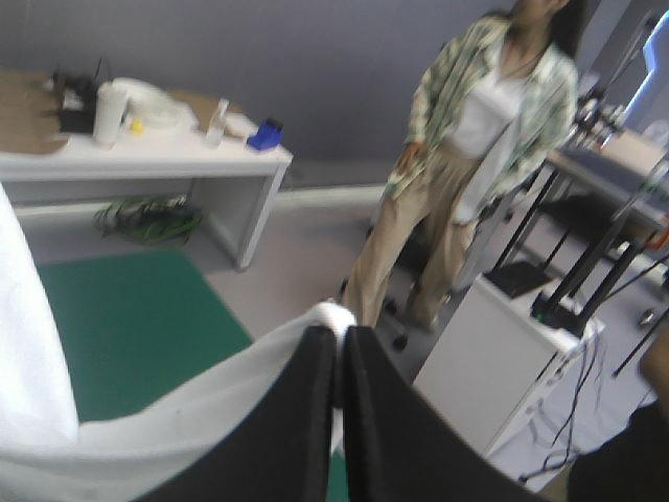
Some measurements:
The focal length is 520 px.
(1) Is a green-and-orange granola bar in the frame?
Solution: No
(2) Depth-wise, which is further back, the surface at column 291, row 305 or the surface at column 99, row 117?
Solution: surface at column 291, row 305
(3) Give me the range from the camera to the surface at column 248, row 201. Use feet. Just the number.
Solution: 7.7
(4) Depth to the teal-green table cover @ column 135, row 315, please. Use feet. Just the number.
Solution: 2.9
